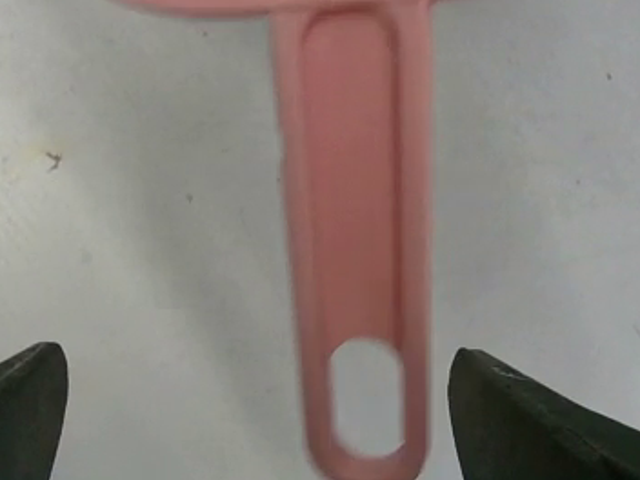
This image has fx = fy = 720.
Q1. Is it the case that the spot at (15,346) lies farther from the camera than the spot at (439,442)? Answer yes or no.
A1. No.

Q2. Camera-to-spot at (170,268) range? Roughly is fine. Write numbers in words.
A2. Three hundred twenty-five millimetres.

Q3. Camera-to-spot at (173,102) range? Roughly is fine. Write numbers in words.
A3. Three hundred fifteen millimetres.

Q4. Could you estimate how far the spot at (148,150) is from the camera? Roughly is fine. Write numbers in words.
A4. Three hundred fifteen millimetres.

Q5. the depth at the spot at (277,153)? Roughly is fine. Write numbers in words.
A5. Three hundred thirty millimetres.

Q6. How far away does the spot at (255,117) sit from the point where this was shot? Roughly is fine. Write numbers in words.
A6. Three hundred twenty-five millimetres.

